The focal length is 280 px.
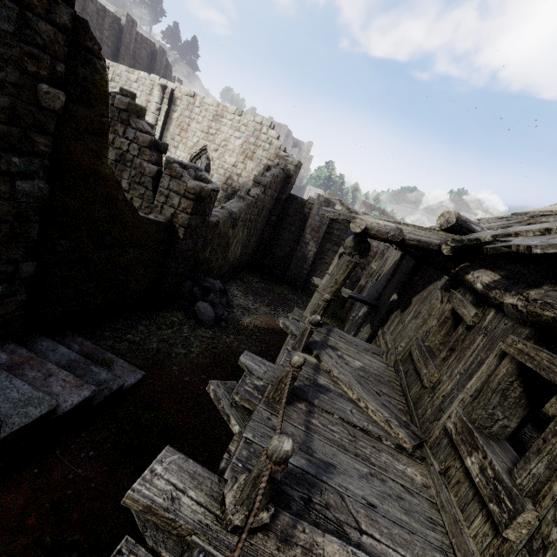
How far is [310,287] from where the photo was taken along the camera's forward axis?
2033cm

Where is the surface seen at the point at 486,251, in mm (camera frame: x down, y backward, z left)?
(-351, -3688, -2760)

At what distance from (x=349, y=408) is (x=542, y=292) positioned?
111 inches

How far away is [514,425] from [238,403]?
3324 mm

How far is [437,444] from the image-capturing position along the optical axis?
3.68 metres

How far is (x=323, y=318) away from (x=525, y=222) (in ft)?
32.4

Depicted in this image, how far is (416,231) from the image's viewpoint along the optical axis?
593 centimetres

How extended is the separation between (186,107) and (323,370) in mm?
19924

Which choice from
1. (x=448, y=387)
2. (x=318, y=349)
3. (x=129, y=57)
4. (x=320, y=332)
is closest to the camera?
(x=448, y=387)

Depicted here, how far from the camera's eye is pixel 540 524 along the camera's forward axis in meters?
2.18

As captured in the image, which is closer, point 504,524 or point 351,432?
point 504,524

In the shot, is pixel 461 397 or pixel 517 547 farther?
pixel 461 397

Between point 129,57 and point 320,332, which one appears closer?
point 320,332

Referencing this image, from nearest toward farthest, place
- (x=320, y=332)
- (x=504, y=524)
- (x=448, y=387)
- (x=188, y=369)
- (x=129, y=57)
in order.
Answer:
(x=504, y=524)
(x=448, y=387)
(x=320, y=332)
(x=188, y=369)
(x=129, y=57)

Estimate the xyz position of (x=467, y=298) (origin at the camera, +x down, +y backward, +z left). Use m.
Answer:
(0.37, -5.02, -3.41)

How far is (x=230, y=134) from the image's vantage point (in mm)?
17953

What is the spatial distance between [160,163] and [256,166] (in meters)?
9.20

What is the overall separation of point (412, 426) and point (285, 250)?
1618 cm

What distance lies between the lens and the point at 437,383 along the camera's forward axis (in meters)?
4.46

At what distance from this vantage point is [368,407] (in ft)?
13.9

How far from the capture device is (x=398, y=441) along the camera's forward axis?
3783 millimetres

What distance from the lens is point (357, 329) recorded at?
37.6ft

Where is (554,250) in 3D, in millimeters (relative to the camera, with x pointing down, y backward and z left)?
(-300, -2953, -2930)
